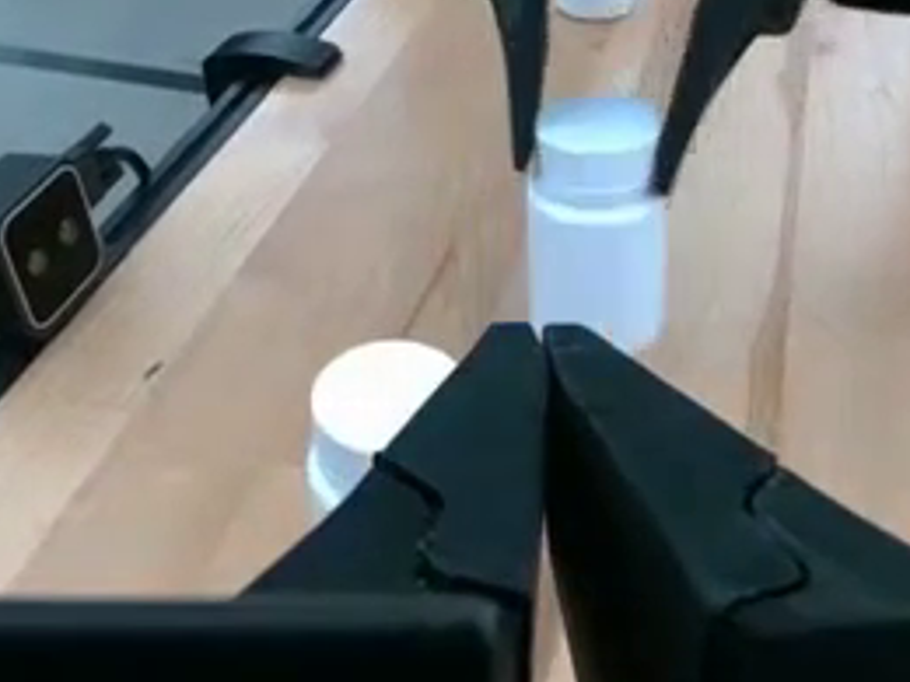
true distance the pill bottle near 593,5 to the cap near 600,131: 25.6 cm
range to the pill bottle near 593,5: 55.4 cm
the cap near 600,131 depth (from camera): 31.0 cm
the cap near 600,131 width (real): 3.0 cm
